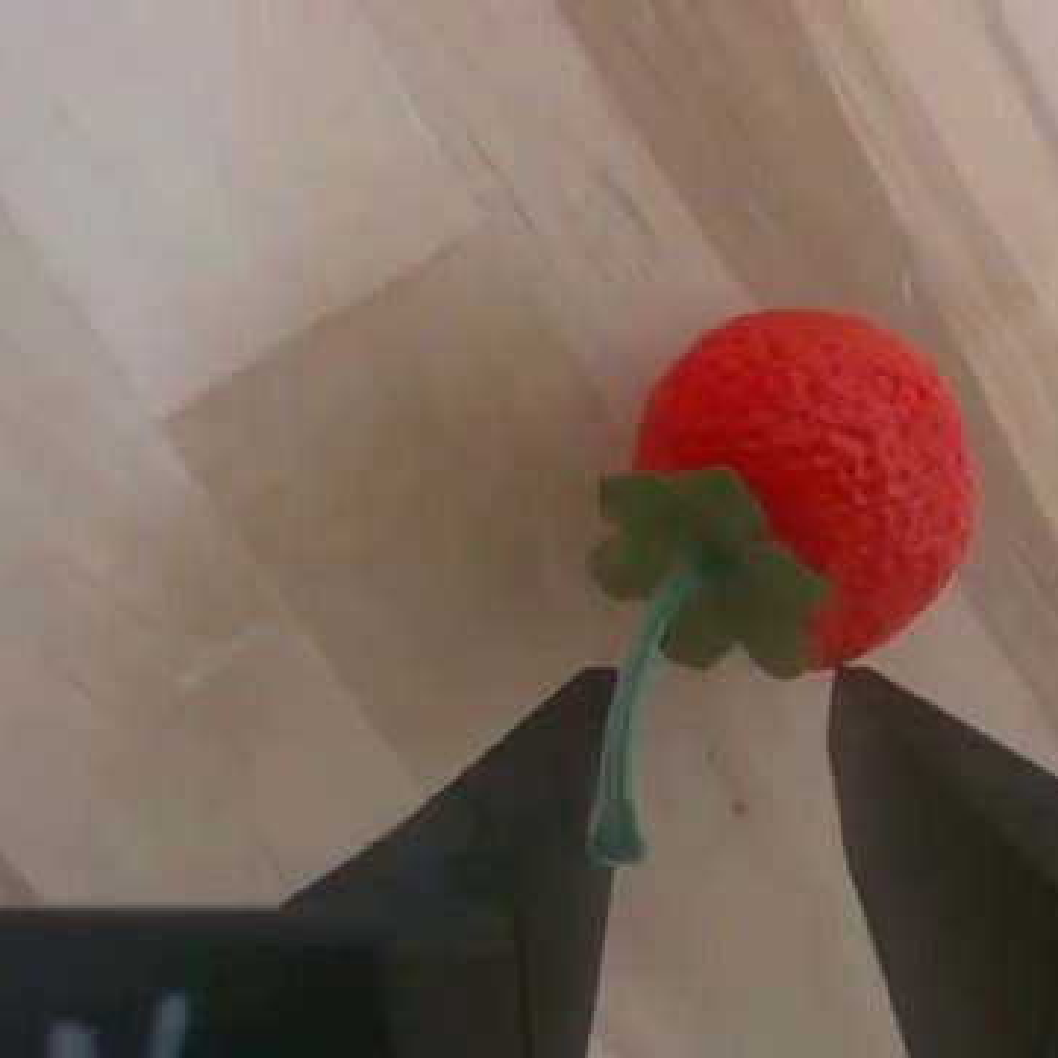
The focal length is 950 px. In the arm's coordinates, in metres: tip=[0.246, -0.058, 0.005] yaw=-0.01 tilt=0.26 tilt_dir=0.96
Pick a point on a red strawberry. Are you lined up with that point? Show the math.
Red strawberry: pixel (818, 468)
Spot straight below the gripper: (705, 651)
Gap right in the image ≈ 0.005 m
Gap up in the image ≈ 0.027 m
Image right, in the arm's axes = (cos(yaw), sin(yaw)) = (cos(-0.01), sin(-0.01)) = (1.000, -0.010)
Image up, in the arm's axes = (-sin(yaw), cos(yaw)) = (0.010, 1.000)
Move = gap right × image right + gap up × image up = 0.005 × (1.000, -0.010) + 0.027 × (0.010, 1.000) = (0.005, 0.027) m
Goal = tip + move = (0.246, -0.058) + (0.005, 0.027) = (0.251, -0.031) m
Distance to move = √(0.005² + 0.027²) = 0.027 m
Lined up (within 0.02 m)? 0.027 ≥ 0.02, so no
